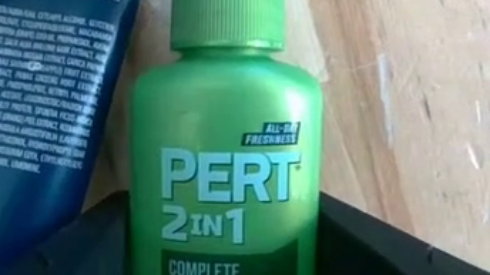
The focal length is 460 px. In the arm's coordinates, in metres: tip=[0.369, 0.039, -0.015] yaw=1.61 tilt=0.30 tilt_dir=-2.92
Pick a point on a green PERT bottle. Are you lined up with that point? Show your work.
Green PERT bottle: at (224, 157)
Going straight down, the gripper lands at: (224, 205)
Gap right in the image ≈ 0.000 m
Gap up in the image ≈ 0.015 m
Image right, in the arm's axes = (cos(yaw), sin(yaw)) = (cos(1.61), sin(1.61)) = (-0.039, 0.999)
Image up, in the arm's axes = (-sin(yaw), cos(yaw)) = (-0.999, -0.039)
Move = gap right × image right + gap up × image up = 0.000 × (-0.039, 0.999) + 0.015 × (-0.999, -0.039) = (-0.015, -0.001) m
Target = tip + move = (0.369, 0.039) + (-0.015, -0.001) = (0.354, 0.038) m
Length of the move = √((-0.015)² + (-0.001)²) = 0.015 m
Lined up (within 0.02 m)? 0.015 < 0.02, so yes
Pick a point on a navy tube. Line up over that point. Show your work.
Navy tube: at (22, 84)
Going straight down, the gripper lands at: (224, 205)
Gap right in the image ≈ -0.038 m
Gap up in the image ≈ 0.028 m
Image right, in the arm's axes = (cos(yaw), sin(yaw)) = (cos(1.61), sin(1.61)) = (-0.039, 0.999)
Image up, in the arm's axes = (-sin(yaw), cos(yaw)) = (-0.999, -0.039)
Move = gap right × image right + gap up × image up = -0.038 × (-0.039, 0.999) + 0.028 × (-0.999, -0.039) = (-0.026, -0.039) m
Target = tip + move = (0.369, 0.039) + (-0.026, -0.039) = (0.343, 0.000) m
Length of the move = √((-0.026)² + (-0.039)²) = 0.047 m
Lined up before moving (within 0.02 m)? 0.047 ≥ 0.02, so no
